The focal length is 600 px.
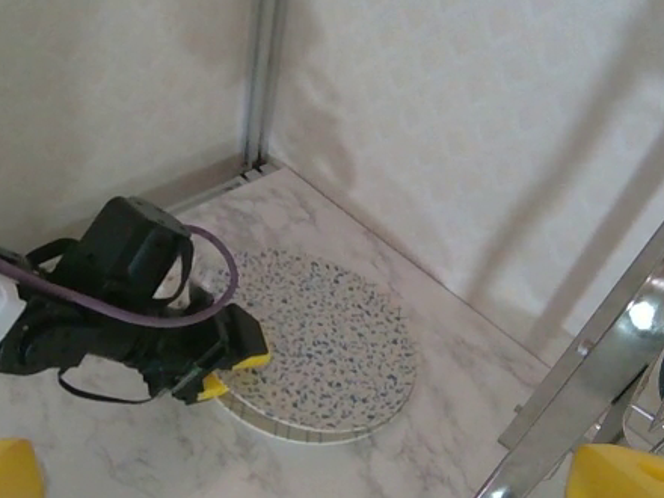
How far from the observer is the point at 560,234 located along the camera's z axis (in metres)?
0.62

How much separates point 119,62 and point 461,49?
383 mm

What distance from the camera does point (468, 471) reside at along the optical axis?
1.960ft

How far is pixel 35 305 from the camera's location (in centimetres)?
35.3

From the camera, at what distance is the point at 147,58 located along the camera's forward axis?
697mm

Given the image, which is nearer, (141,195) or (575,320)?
(575,320)

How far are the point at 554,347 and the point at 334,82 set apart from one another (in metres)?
0.42

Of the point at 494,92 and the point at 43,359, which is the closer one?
the point at 43,359

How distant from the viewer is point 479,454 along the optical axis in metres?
0.61

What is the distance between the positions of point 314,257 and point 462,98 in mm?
258

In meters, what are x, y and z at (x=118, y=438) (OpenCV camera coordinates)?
(-0.203, 0.180, 0.554)

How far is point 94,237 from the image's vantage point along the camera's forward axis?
0.42 metres

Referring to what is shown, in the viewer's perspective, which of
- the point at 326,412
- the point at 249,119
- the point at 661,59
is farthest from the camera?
the point at 249,119

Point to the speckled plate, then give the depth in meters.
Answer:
(323,344), 0.654 meters

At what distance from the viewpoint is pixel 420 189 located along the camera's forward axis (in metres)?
0.73

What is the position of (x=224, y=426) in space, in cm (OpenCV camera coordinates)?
(-10.7, 17.5, 58.3)

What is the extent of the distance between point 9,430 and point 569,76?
61.2cm

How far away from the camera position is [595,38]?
515mm
